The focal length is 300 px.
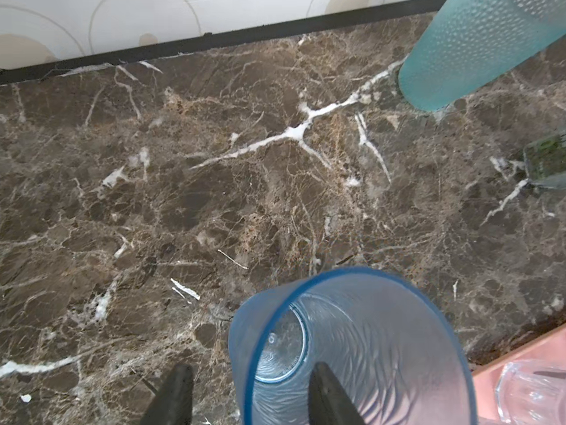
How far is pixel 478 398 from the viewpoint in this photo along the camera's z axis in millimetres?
266

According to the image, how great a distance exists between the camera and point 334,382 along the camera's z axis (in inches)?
3.41

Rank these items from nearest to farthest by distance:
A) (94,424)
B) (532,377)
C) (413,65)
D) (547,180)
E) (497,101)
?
1. (94,424)
2. (532,377)
3. (413,65)
4. (547,180)
5. (497,101)

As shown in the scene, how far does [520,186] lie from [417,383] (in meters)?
0.296

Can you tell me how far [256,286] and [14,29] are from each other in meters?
0.272

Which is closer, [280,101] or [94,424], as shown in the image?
[94,424]

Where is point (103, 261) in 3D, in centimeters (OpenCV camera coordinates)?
(-13.5, 3.4, 21.1)

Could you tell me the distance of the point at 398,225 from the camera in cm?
28.7

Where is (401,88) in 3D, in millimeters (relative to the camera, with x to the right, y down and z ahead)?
(119, -119, 322)

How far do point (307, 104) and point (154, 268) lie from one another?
0.637 feet

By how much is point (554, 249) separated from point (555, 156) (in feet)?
0.281

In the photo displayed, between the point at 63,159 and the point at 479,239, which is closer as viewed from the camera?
the point at 63,159

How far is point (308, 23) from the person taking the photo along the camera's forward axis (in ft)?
1.067

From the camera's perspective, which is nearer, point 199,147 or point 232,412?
point 232,412

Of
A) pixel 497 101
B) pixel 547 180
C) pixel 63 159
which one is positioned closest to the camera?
pixel 63 159

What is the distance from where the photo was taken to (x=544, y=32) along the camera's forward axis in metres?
0.225

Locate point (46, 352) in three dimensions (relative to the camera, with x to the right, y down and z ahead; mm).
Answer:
(-162, 89, 189)

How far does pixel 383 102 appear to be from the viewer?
1.031 feet

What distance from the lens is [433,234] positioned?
0.965 feet

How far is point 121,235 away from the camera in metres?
0.218

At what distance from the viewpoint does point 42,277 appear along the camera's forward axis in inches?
7.76

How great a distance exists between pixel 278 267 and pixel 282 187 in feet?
0.212

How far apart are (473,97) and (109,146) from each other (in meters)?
0.370
